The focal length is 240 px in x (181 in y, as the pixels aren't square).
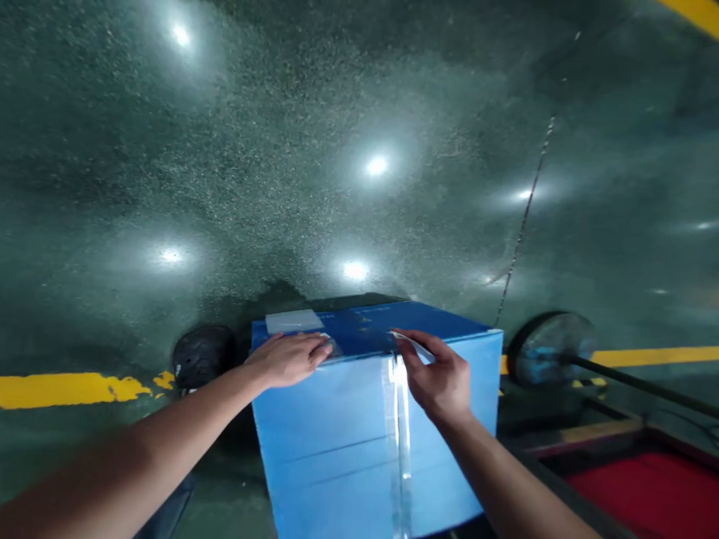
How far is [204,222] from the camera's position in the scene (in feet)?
1.54

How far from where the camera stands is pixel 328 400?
370 millimetres

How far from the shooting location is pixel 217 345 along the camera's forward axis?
19.22 inches

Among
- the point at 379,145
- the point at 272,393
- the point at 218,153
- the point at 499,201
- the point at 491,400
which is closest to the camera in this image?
the point at 272,393

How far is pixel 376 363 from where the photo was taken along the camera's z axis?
39.2cm

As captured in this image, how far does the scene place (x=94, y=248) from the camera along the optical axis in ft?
1.30

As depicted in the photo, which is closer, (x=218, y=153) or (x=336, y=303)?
(x=218, y=153)

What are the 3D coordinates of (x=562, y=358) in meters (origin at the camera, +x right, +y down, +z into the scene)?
(0.751, 0.447, 1.051)

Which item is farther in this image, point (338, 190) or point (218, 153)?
point (338, 190)

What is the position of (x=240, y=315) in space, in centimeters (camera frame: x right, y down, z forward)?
(-29.3, 15.1, 54.0)

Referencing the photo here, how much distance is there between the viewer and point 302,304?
604mm

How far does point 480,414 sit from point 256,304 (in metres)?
0.55

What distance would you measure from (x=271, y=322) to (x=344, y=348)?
202 mm

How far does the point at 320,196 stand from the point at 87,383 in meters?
0.78

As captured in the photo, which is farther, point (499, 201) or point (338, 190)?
point (499, 201)

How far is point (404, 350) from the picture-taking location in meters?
0.34

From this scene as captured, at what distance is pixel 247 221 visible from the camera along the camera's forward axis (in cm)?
50.9

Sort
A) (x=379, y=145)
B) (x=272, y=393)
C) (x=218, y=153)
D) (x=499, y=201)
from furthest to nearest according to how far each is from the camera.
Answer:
(x=499, y=201)
(x=379, y=145)
(x=218, y=153)
(x=272, y=393)

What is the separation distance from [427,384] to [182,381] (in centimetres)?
51.5

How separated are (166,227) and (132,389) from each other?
0.51m

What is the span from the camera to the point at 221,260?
500 mm

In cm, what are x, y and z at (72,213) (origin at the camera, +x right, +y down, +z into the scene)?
(-55.5, -14.6, 37.2)

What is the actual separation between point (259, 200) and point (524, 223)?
2.741 feet
